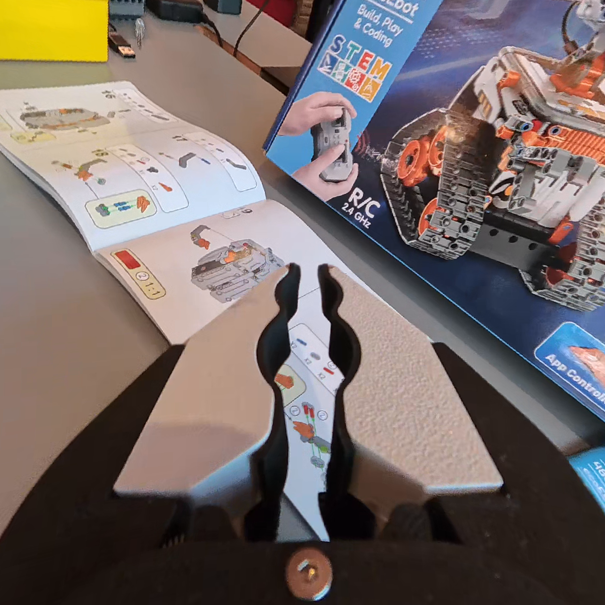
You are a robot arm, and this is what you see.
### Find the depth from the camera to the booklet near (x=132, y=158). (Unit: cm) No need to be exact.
25 cm.

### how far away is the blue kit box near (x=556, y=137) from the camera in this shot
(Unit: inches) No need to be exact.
8 in.

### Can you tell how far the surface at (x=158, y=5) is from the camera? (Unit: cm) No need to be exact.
47 cm.

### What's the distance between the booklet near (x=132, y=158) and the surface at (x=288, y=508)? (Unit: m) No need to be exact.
0.22 m.

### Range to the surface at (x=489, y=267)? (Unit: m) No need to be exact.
0.22 m.

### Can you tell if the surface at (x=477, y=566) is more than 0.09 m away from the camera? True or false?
False.

